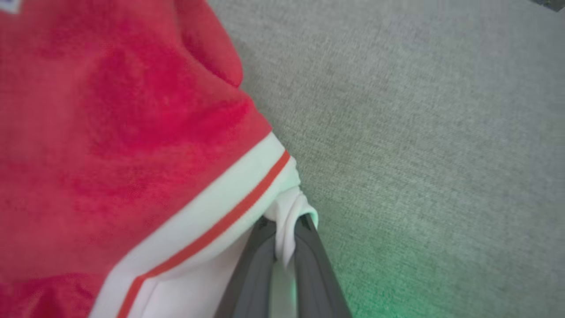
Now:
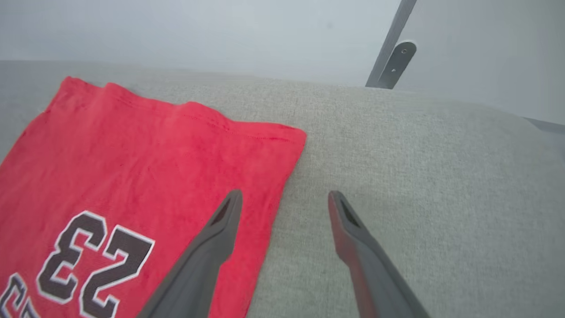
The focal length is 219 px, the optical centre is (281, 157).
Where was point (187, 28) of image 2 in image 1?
out of view
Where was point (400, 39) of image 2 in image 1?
out of view
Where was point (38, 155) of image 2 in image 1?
out of view
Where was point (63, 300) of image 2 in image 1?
out of view
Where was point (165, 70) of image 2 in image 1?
out of view
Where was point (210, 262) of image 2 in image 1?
on the gripper
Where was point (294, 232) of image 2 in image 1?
[445, 199]
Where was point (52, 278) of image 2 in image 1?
out of view
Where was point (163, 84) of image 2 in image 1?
out of view
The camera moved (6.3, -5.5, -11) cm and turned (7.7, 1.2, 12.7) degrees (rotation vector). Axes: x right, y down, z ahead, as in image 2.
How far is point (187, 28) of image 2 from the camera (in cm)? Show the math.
Match in image 1: out of view, so can't triangulate
Depth ≈ 38.9 cm
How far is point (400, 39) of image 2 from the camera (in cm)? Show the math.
Match in image 1: out of view, so can't triangulate
Depth ≈ 37.2 cm
